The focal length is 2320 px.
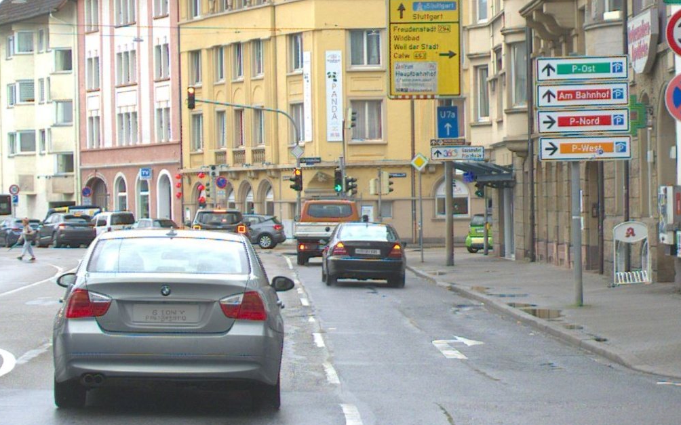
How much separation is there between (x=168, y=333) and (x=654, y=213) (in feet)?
101

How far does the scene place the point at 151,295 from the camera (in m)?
16.7

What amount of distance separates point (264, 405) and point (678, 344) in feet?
32.7

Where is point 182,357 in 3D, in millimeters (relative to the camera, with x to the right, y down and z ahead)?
(-1130, 1031, 16621)

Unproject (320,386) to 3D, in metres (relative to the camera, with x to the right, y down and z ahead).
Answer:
(-0.17, 1.52, 20.42)

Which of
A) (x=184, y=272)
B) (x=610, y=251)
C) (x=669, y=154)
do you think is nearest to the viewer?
(x=184, y=272)

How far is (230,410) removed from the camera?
1756 centimetres

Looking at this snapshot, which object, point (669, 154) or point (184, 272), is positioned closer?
point (184, 272)

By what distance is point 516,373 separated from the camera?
22.7 meters

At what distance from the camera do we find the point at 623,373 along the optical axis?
22999 mm

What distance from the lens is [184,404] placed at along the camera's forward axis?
664 inches

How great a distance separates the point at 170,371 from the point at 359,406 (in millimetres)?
2030

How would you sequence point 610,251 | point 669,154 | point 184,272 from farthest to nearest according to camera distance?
point 610,251 → point 669,154 → point 184,272

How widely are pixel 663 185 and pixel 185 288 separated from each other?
3020 cm

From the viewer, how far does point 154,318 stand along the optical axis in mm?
16716

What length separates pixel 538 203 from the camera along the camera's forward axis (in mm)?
69040

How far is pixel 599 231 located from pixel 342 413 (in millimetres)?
40424

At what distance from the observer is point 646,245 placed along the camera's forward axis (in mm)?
46747

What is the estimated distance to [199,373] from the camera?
1667 cm

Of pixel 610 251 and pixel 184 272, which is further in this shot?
pixel 610 251

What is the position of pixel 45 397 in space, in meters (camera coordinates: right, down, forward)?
(-2.42, 1.50, 19.02)

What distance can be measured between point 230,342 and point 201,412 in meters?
0.66
